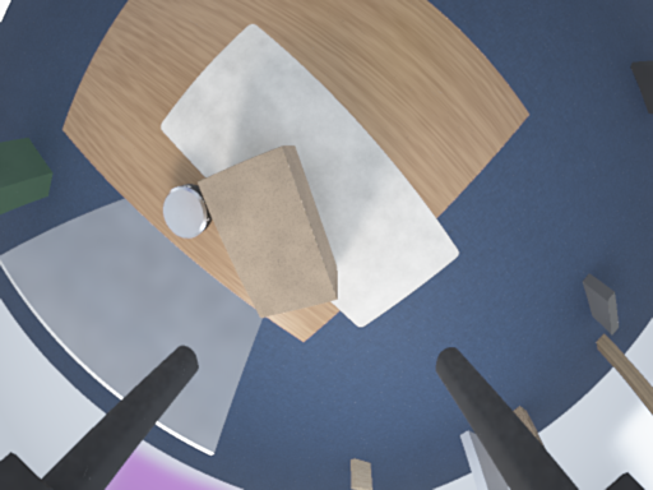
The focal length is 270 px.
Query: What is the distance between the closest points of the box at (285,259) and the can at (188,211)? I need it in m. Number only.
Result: 0.04
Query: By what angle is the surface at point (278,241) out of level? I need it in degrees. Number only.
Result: 0
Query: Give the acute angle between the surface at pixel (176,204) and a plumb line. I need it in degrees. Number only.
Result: 90
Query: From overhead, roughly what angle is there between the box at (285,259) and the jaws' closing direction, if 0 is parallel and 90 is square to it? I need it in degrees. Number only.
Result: 72
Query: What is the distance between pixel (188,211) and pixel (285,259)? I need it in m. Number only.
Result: 0.18
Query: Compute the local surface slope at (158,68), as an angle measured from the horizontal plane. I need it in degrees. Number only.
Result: 0
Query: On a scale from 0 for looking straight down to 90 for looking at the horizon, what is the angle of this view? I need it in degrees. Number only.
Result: 21
